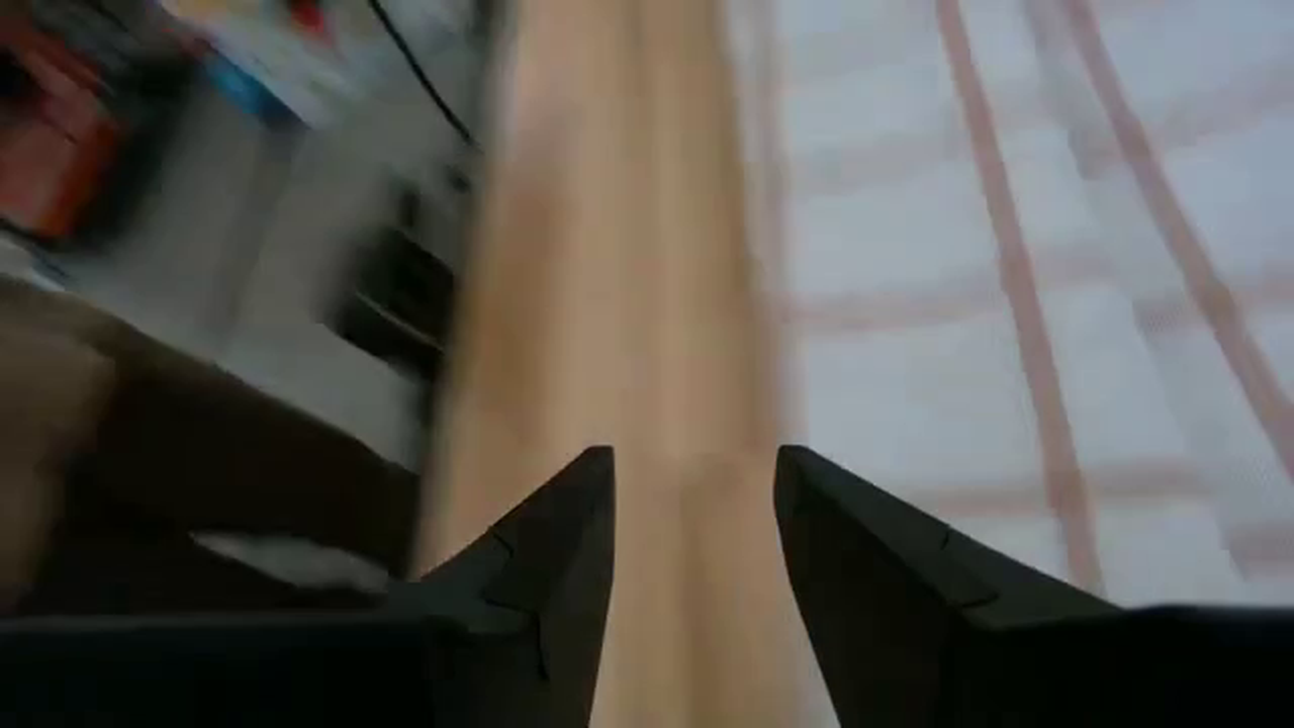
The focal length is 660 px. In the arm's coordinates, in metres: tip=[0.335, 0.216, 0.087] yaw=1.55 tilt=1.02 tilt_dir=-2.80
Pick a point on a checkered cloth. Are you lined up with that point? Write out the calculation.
Checkered cloth: pixel (1022, 152)
Going straight down, the gripper lands at: (851, 592)
Gap right in the picture ≈ 0.077 m
Gap up in the picture ≈ 0.128 m
Picture right, in the arm's axes = (cos(yaw), sin(yaw)) = (cos(1.55), sin(1.55)) = (0.021, 1.000)
Picture up, in the arm's axes = (-sin(yaw), cos(yaw)) = (-1.000, 0.021)
Move = gap right × picture right + gap up × picture up = 0.077 × (0.021, 1.000) + 0.128 × (-1.000, 0.021) = (-0.126, 0.080) m
Goal = tip + move = (0.335, 0.216) + (-0.126, 0.080) = (0.209, 0.296) m
Distance to move = √((-0.126)² + 0.080²) = 0.149 m
Lined up (within 0.02 m)? 0.149 ≥ 0.02, so no
